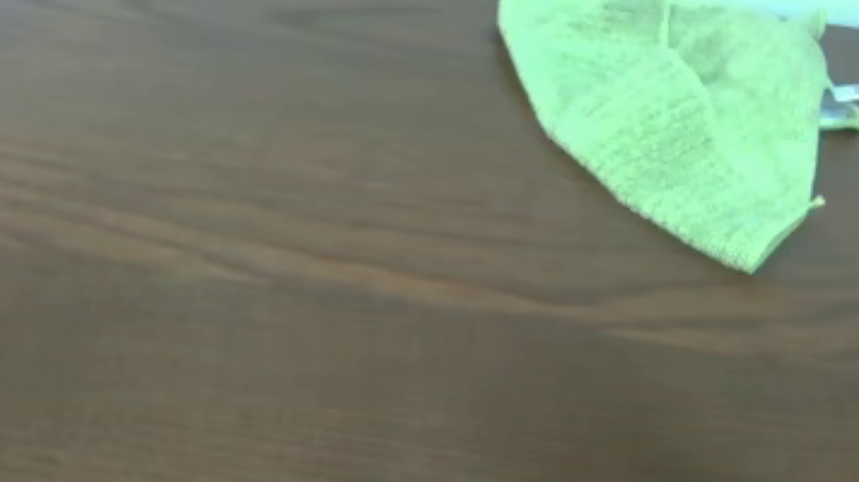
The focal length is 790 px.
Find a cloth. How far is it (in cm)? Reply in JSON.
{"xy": [674, 85], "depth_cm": 40.1}
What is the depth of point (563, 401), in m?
0.29
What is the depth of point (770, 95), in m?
0.43
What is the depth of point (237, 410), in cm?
28.1
